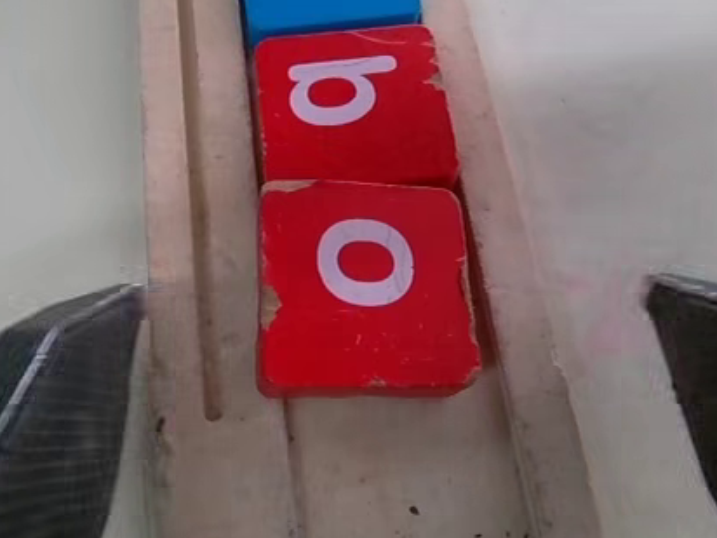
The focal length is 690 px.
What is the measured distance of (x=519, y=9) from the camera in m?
0.14

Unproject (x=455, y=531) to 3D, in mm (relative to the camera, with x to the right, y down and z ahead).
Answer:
(13, 36, 95)

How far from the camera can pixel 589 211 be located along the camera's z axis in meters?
0.12

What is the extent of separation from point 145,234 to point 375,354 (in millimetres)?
46

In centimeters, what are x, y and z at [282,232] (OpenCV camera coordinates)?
(-1.1, -0.5, 10.0)

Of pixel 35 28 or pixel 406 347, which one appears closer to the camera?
pixel 406 347

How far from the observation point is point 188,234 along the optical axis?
0.362 ft

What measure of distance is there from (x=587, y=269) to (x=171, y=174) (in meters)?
0.07

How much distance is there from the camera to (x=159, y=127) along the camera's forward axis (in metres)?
0.12

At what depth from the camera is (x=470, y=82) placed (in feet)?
0.40

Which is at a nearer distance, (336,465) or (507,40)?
(336,465)

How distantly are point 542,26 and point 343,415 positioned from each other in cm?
8.5

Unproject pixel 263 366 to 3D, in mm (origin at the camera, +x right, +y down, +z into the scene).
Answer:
(-13, 13, 93)

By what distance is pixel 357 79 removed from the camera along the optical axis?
0.12 m

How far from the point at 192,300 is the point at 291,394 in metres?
0.02

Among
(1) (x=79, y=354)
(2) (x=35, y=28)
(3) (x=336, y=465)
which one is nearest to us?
(1) (x=79, y=354)

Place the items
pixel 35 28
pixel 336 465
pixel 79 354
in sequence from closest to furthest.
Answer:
1. pixel 79 354
2. pixel 336 465
3. pixel 35 28

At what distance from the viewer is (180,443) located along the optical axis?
99mm

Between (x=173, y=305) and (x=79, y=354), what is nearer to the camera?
(x=79, y=354)

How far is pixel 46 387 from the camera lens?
65 millimetres

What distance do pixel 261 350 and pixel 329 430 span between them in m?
0.02

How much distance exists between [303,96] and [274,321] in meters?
0.04

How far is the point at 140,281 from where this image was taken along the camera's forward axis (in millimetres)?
110
